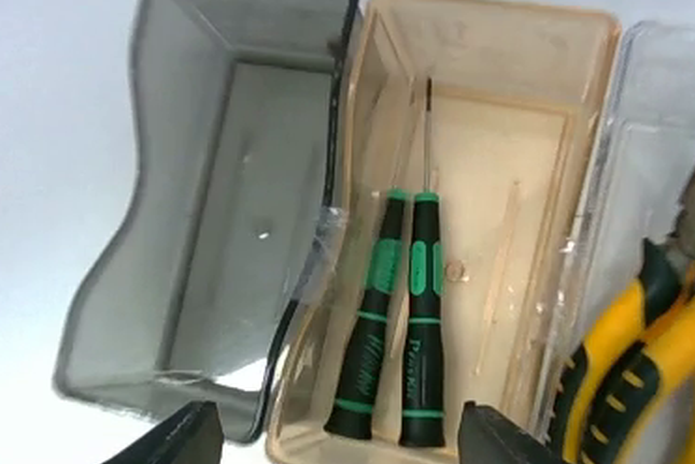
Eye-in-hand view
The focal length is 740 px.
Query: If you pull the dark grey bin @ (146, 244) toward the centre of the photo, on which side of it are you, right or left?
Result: right
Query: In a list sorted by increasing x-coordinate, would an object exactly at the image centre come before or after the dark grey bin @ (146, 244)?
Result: after
